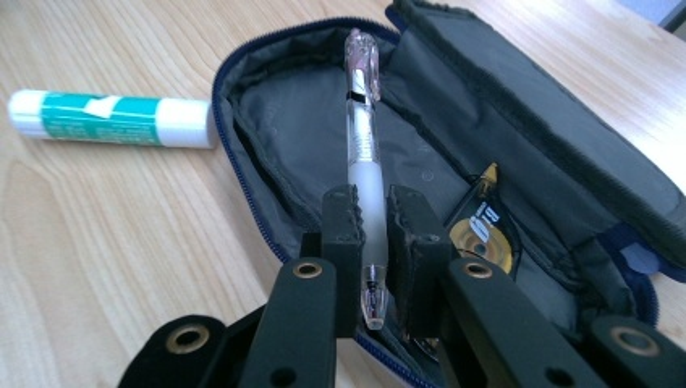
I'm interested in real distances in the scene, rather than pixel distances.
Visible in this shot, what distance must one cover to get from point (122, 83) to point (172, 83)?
30 millimetres

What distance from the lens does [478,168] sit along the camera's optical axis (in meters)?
0.189

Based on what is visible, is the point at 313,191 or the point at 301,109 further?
the point at 301,109

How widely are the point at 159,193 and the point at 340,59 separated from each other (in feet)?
0.440

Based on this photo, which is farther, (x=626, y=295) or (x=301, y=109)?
(x=301, y=109)

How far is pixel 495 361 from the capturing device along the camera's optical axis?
52 millimetres

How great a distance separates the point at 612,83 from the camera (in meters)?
0.260

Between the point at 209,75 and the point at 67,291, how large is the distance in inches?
5.73

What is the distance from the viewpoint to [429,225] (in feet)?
0.272

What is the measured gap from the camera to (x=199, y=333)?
2.33 inches

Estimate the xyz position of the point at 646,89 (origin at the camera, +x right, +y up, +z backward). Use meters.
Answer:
(0.227, 0.078, -0.259)

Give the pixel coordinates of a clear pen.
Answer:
(363, 152)

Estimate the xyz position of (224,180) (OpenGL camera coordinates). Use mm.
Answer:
(-63, 8, -188)

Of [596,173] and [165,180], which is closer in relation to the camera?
[596,173]

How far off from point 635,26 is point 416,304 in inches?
14.47

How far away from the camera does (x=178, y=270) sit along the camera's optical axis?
16.2 centimetres

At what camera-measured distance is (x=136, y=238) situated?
0.168 metres

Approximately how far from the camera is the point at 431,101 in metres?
0.206
